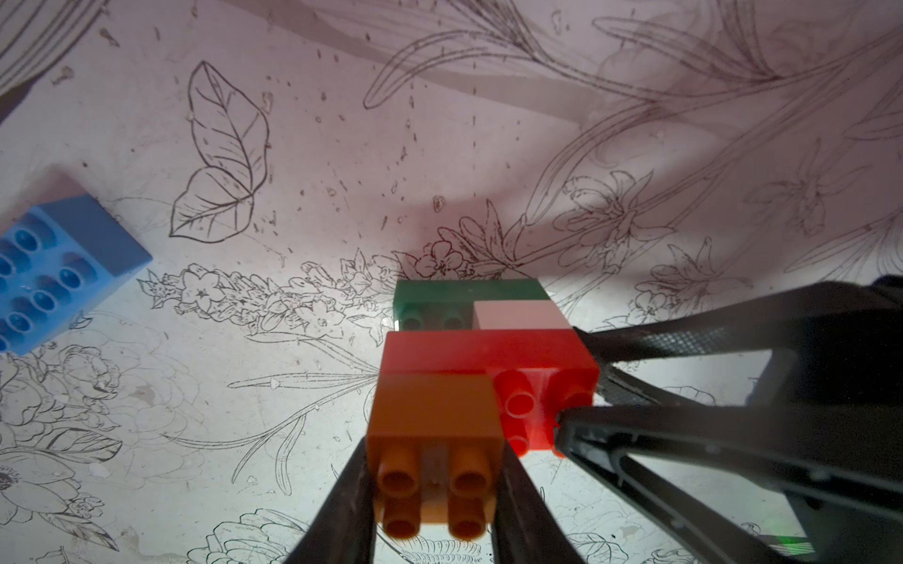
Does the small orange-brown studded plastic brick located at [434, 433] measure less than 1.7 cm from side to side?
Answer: No
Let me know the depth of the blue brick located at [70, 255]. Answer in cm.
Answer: 11.2 cm
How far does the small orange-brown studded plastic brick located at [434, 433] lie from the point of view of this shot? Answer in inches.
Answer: 2.8 in
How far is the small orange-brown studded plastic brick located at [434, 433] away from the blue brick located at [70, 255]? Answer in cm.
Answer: 14.1 cm
